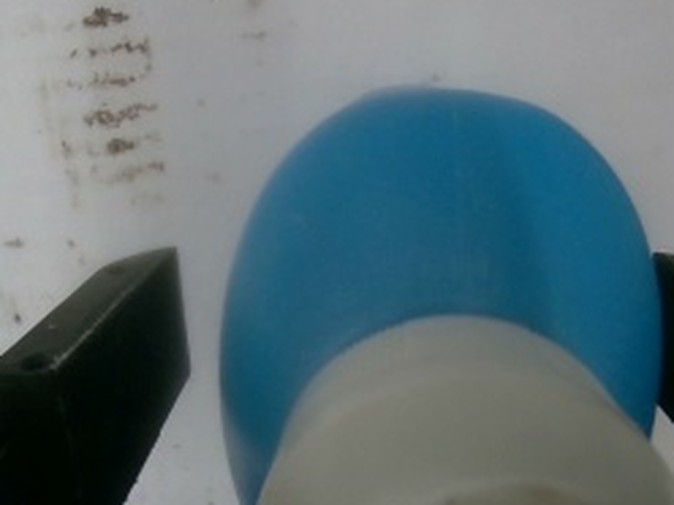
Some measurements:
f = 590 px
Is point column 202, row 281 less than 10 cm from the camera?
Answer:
No.
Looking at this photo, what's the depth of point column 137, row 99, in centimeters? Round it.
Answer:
22
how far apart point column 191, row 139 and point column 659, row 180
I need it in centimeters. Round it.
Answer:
17
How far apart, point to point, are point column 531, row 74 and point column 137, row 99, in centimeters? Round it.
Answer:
14
